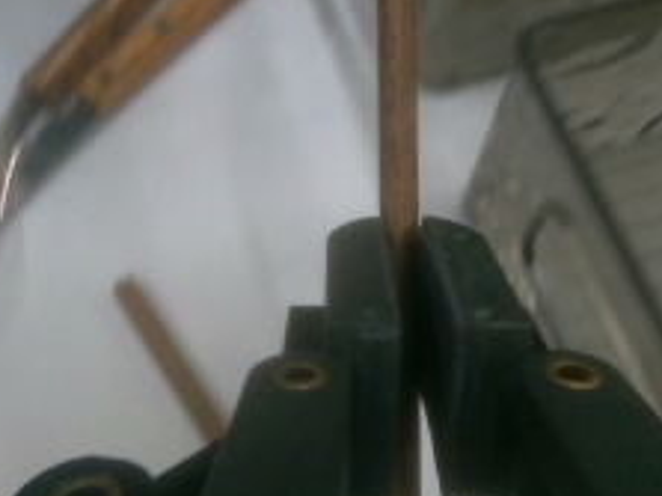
What is the Euclidean distance between the brown chopstick at x=399, y=49 and the spot at pixel x=227, y=328?
[A] 6.2 centimetres
[B] 11.6 centimetres
Answer: [B]
What is the Euclidean distance between the spot at pixel x=348, y=7 and the spot at pixel x=601, y=384?
[A] 43.3 centimetres
[B] 19.9 centimetres
[C] 204.7 centimetres
[D] 94.2 centimetres
Answer: [B]
What is the Euclidean distance between the spot at pixel x=571, y=319 and the spot at pixel x=363, y=170?
[A] 19.0 centimetres
[B] 8.7 centimetres
Answer: [B]
What is the Euclidean distance between the spot at pixel x=336, y=292 and the spot at pixel x=170, y=390?
[A] 6.6 centimetres
[B] 11.8 centimetres
Answer: [B]
What's the camera's distance to the spot at pixel x=601, y=384?
[A] 1.6 centimetres
[B] 4.1 centimetres
[C] 2.5 centimetres
[D] 6.7 centimetres
Answer: [D]
i need the depth for the brown chopstick at x=399, y=49
[A] 15.2 centimetres
[B] 6.2 centimetres
[C] 9.7 centimetres
[D] 4.0 centimetres
Answer: [C]
The spot at pixel x=571, y=319 — depth?
[A] 15.0 centimetres
[B] 23.5 centimetres
Answer: [A]
Estimate depth: the spot at pixel x=363, y=170.
[A] 21.1 centimetres
[B] 13.4 centimetres
Answer: [A]
